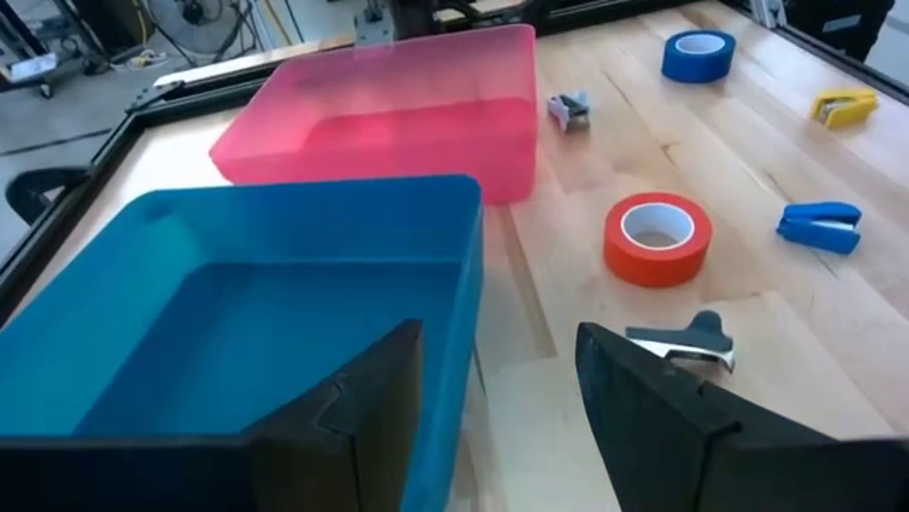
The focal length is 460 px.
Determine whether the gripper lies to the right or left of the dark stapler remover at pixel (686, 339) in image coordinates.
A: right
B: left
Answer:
B
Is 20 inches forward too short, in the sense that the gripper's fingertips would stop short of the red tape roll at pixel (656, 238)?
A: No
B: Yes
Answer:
A
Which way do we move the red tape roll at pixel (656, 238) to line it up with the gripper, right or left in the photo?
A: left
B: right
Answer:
A
